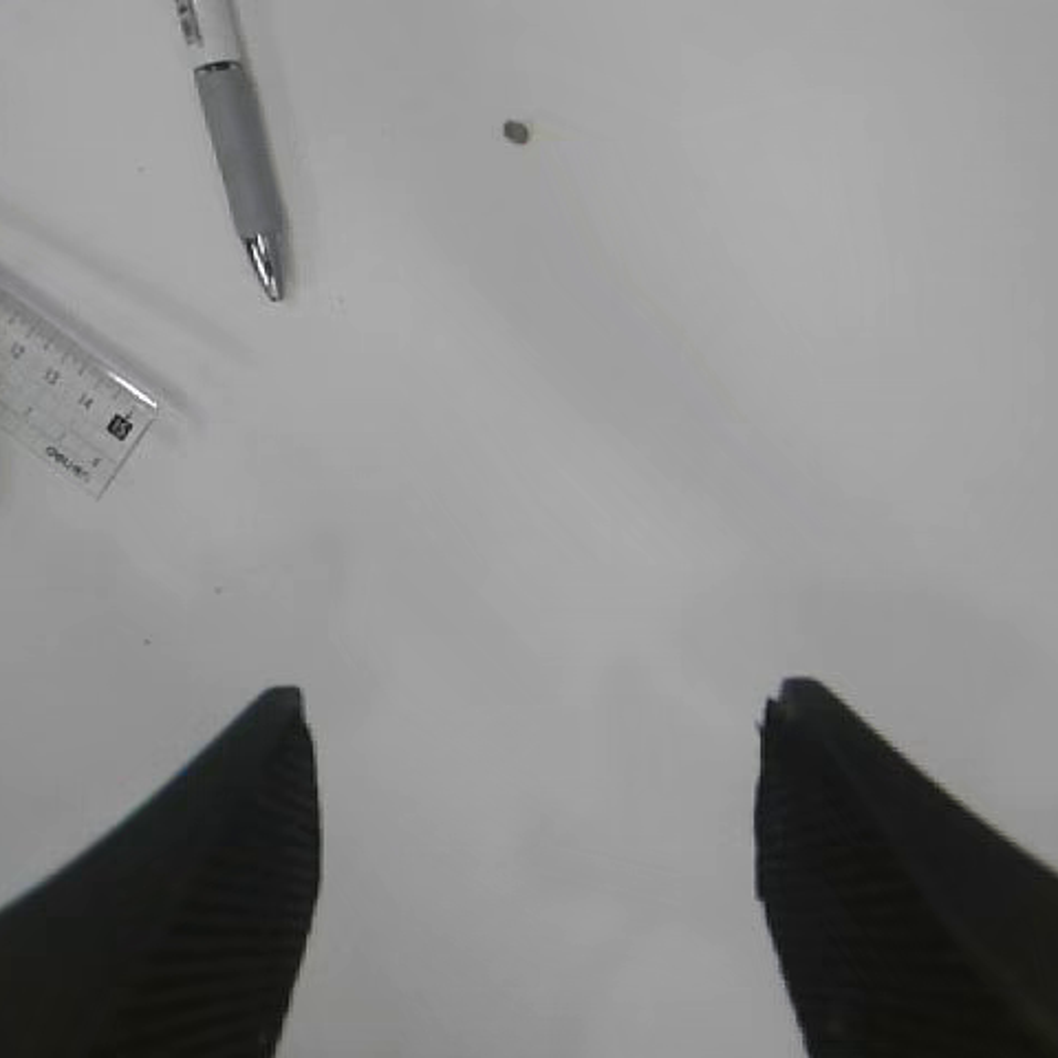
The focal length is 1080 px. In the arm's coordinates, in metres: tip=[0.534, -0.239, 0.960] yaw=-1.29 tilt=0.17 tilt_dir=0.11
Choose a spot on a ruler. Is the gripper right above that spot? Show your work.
Ruler: at (47, 386)
Going straight down, the gripper lands at: (503, 421)
Offset right in the image ≈ -0.109 m
Offset up in the image ≈ 0.012 m
Image right, in the arm's axes = (cos(yaw), sin(yaw)) = (cos(-1.29), sin(-1.29)) = (0.277, -0.961)
Image up, in the arm's axes = (-sin(yaw), cos(yaw)) = (0.961, 0.277)
Move = offset right * image right + offset up * image up = -0.109 * (0.277, -0.961) + 0.012 * (0.961, 0.277) = (-0.019, 0.108) m
New position = tip + move = (0.534, -0.239) + (-0.019, 0.108) = (0.515, -0.131) m
Distance to move = sqrt((-0.019)^2 + 0.108^2) = 0.110 m
Lined up (within 0.02 m)? 0.110 >= 0.02, so no
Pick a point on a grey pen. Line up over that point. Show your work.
Grey pen: at (239, 177)
Going straight down, the gripper lands at: (503, 421)
Offset right in the image ≈ -0.063 m
Offset up in the image ≈ 0.060 m
Image right, in the arm's axes = (cos(yaw), sin(yaw)) = (cos(-1.29), sin(-1.29)) = (0.277, -0.961)
Image up, in the arm's axes = (-sin(yaw), cos(yaw)) = (0.961, 0.277)
Move = offset right * image right + offset up * image up = -0.063 * (0.277, -0.961) + 0.060 * (0.961, 0.277) = (0.040, 0.077) m
New position = tip + move = (0.534, -0.239) + (0.040, 0.077) = (0.574, -0.162) m
Distance to move = sqrt(0.040^2 + 0.077^2) = 0.087 m
Lined up already (within 0.02 m)? 0.087 >= 0.02, so no
